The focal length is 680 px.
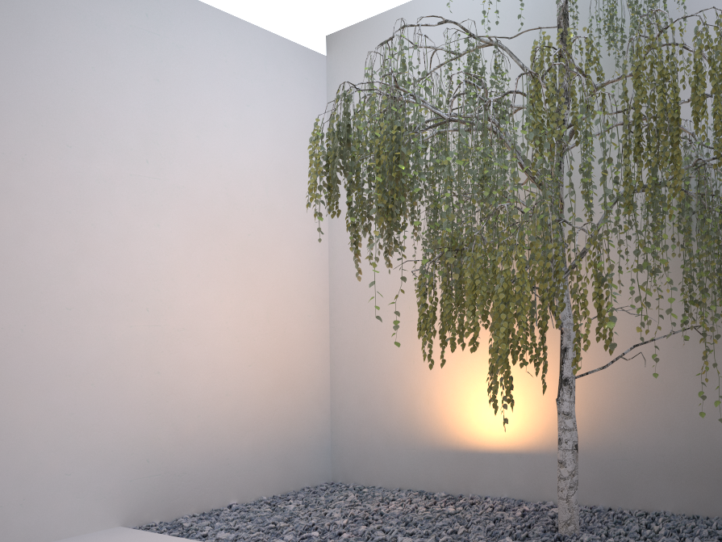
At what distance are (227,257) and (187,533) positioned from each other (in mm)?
1742

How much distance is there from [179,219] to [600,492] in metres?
3.06

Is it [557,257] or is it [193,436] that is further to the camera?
[193,436]

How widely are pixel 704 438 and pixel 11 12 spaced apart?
421 centimetres

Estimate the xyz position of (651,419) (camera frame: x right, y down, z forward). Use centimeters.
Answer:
(154, 80, 338)

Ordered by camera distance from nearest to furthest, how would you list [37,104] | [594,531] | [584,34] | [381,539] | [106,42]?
[594,531] → [381,539] → [584,34] → [37,104] → [106,42]

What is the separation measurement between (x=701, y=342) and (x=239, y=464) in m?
3.05

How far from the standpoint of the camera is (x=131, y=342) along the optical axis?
438 centimetres

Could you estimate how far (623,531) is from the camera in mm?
3001

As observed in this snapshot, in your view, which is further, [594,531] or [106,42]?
[106,42]

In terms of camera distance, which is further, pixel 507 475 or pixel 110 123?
pixel 110 123

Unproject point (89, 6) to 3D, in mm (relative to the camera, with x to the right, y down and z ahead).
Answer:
(-1459, -1442, 4469)

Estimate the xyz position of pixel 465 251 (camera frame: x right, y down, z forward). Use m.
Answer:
(0.43, -0.09, 2.92)

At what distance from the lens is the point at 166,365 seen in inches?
177

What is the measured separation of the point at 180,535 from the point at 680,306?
9.63ft

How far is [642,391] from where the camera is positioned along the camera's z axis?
3439 millimetres

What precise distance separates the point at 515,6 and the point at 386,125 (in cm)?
205

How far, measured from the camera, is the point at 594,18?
3884mm

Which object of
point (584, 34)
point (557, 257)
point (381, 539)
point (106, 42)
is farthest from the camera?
point (106, 42)

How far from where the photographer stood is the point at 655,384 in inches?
133

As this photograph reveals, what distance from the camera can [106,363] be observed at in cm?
427

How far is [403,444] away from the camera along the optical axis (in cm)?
470

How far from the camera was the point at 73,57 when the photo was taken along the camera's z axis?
4.37m
